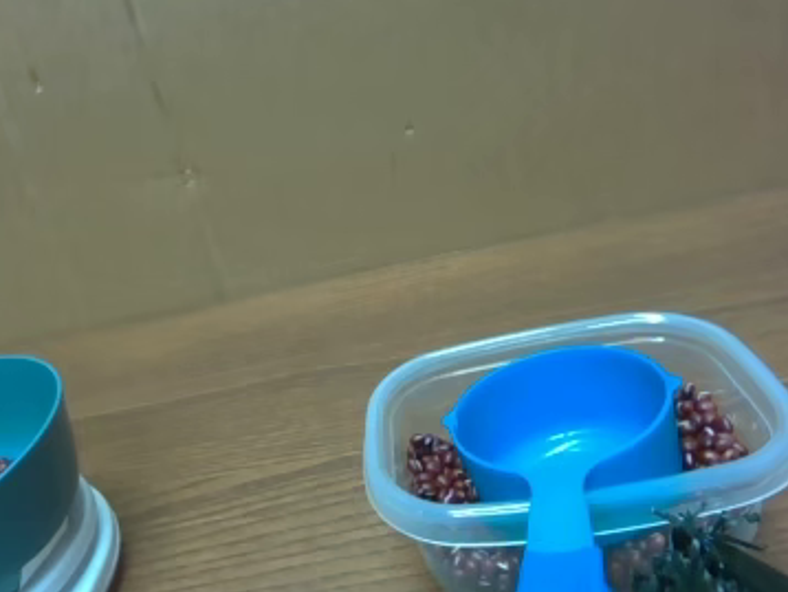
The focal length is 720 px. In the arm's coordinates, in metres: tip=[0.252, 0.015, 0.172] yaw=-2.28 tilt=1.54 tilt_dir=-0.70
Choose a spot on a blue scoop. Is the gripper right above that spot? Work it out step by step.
Blue scoop: at (560, 423)
Going straight down, the gripper lands: below the image
Error right in the image ≈ 0.078 m
Error up in the image ≈ 0.198 m
Image right, in the arm's axes = (cos(yaw), sin(yaw)) = (cos(-2.28), sin(-2.28)) = (-0.651, -0.759)
Image up, in the arm's axes = (-sin(yaw), cos(yaw)) = (0.759, -0.651)
Move = error right * image right + error up * image up = 0.078 * (-0.651, -0.759) + 0.198 * (0.759, -0.651) = (0.100, -0.188) m
Target = tip + move = (0.252, 0.015) + (0.100, -0.188) = (0.352, -0.173) m
Distance to move = sqrt(0.100^2 + (-0.188)^2) = 0.213 m
Lined up (within 0.02 m)? 0.213 >= 0.02, so no
